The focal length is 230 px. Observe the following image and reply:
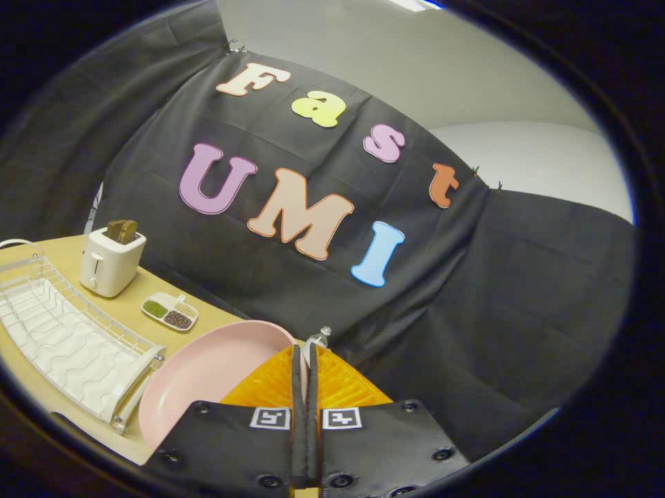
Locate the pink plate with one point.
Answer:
(207, 377)

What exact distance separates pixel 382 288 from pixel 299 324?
40.7 centimetres

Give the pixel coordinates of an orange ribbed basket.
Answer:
(339, 386)

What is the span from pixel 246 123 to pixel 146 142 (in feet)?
1.658

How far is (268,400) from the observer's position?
7.7 centimetres

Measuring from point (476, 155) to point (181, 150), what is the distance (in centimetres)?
211.3

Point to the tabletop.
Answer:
(68, 259)

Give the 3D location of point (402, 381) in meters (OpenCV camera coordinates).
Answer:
(0.360, 0.719, 0.877)

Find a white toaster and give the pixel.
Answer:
(110, 262)

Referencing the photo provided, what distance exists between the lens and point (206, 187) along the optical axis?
2.590 feet

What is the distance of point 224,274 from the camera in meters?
0.841

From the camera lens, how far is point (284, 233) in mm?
888

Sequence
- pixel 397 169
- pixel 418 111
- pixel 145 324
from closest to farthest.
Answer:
pixel 145 324 < pixel 397 169 < pixel 418 111

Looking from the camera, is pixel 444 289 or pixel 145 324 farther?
pixel 444 289

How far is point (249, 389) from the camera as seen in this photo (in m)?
0.084

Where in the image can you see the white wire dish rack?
(68,338)

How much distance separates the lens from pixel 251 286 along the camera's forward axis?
0.875 meters

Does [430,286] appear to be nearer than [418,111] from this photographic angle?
Yes

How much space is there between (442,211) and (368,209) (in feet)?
1.483

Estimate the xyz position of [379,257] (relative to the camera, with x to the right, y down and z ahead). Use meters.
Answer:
(0.209, 0.043, 0.998)

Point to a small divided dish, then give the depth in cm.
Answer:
(171, 312), 52.3 cm

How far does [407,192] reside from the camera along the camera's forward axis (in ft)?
3.382

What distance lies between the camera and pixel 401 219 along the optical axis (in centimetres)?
102.8
